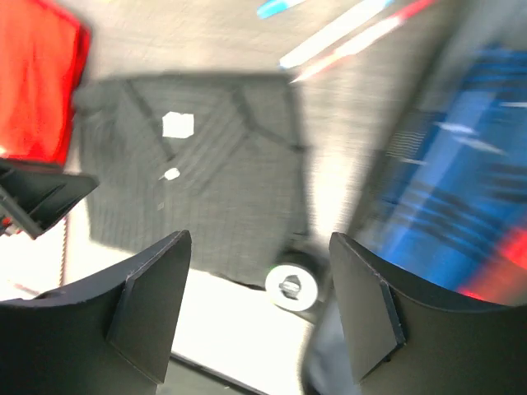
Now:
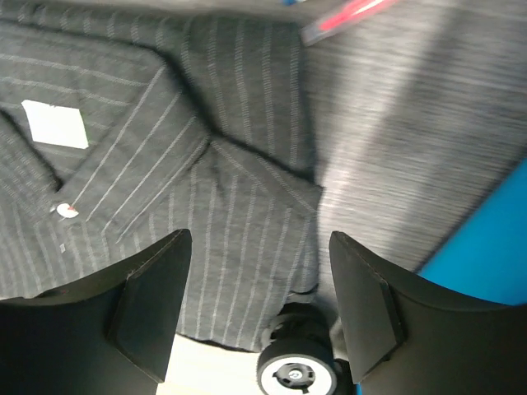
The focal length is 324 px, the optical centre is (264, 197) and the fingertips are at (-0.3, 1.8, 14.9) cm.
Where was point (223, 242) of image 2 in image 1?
[253, 196]
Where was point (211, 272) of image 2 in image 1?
[244, 219]
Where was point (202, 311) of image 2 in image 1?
[236, 252]
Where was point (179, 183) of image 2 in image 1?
[234, 154]
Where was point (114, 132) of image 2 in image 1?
[205, 125]
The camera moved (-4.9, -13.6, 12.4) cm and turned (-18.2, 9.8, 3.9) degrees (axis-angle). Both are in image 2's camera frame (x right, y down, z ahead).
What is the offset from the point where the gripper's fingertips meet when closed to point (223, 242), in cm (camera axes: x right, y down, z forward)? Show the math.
Match in image 1: (253, 196)
Lens distortion: small
Without the rotation = (253, 196) rotated by (18.2, -9.8, -3.9) degrees = (190, 91)
Parallax in y = 91 - 242 = -151 px
Pixels from centre = 91 - 197 = -106 px
Depth = (focal length × move down - pixels from centre × move ahead) / parallax = (324 × (-13.6) - (-106) × 12.4) / (-151) = (-4406.4 - (-1314.4)) / (-151) = -3092 / (-151) = 20.5 cm
Right of the camera = (x - centre x) × depth / focal length = (223 - 264) × 20.5 / 324 = -2.6 cm
Down from the camera = (y - centre y) × depth / focal length = (242 - 197) × 20.5 / 324 = 2.8 cm
Offset = (right, down, depth) - fingertips = (-2.6, 2.8, 20.5) - (-0.3, 1.8, 14.9) = (-2.3, 1.0, 5.6) cm
Between the fingers? no
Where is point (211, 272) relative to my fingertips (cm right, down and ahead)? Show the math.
Match in image 1: (244, 219)
Lens distortion: small
Without the rotation = (244, 219) rotated by (18.2, -9.8, -3.9) degrees = (183, 117)
Parallax in y = 117 - 272 = -155 px
Pixels from centre = 117 - 197 = -80 px
Depth = (focal length × move down - pixels from centre × move ahead) / parallax = (324 × (-13.6) - (-80) × 12.4) / (-155) = (-4406.4 - (-992)) / (-155) = -3414.4 / (-155) = 22.0 cm
Right of the camera = (x - centre x) × depth / focal length = (211 - 264) × 22.0 / 324 = -3.6 cm
Down from the camera = (y - centre y) × depth / focal length = (272 - 197) × 22.0 / 324 = 5.1 cm
Offset = (right, down, depth) - fingertips = (-3.6, 5.1, 22.0) - (-0.3, 1.8, 14.9) = (-3.3, 3.3, 7.1) cm
Between the fingers? no
